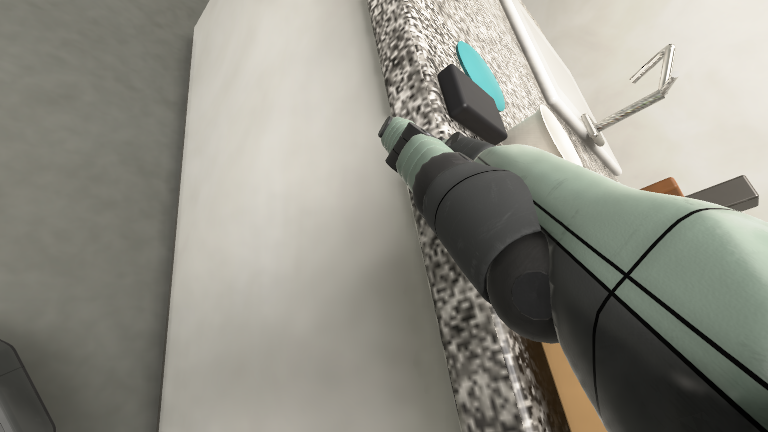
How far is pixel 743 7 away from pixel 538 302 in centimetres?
243.0

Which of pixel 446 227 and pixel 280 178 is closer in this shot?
pixel 446 227

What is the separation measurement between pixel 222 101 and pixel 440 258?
860 mm

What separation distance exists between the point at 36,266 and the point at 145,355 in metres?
0.30

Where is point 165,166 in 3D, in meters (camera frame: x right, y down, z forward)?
(-0.657, -0.149, 1.107)

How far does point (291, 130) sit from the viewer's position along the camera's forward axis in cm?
65.4

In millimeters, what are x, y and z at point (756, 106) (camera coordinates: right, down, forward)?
(1578, -464, 1558)

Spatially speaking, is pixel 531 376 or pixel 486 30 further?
pixel 486 30

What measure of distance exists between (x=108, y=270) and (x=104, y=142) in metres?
0.37

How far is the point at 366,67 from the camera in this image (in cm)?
53.2

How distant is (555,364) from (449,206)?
19.3 centimetres

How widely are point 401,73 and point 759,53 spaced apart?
2068 millimetres

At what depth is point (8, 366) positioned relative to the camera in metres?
0.57

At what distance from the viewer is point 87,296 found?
845 millimetres

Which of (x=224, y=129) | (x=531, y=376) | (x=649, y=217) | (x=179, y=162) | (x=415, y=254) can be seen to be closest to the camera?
(x=649, y=217)

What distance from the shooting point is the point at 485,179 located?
0.11 m

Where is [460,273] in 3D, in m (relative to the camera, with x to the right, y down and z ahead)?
(0.061, 0.046, 0.295)

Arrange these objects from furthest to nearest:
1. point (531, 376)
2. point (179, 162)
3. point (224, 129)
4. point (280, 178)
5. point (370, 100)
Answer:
point (179, 162)
point (224, 129)
point (280, 178)
point (370, 100)
point (531, 376)

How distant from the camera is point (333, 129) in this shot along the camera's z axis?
55.9 cm

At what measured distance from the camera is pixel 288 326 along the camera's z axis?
1.755 ft

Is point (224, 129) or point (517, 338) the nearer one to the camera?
point (517, 338)

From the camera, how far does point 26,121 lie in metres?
0.90

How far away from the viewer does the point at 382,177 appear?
459 mm
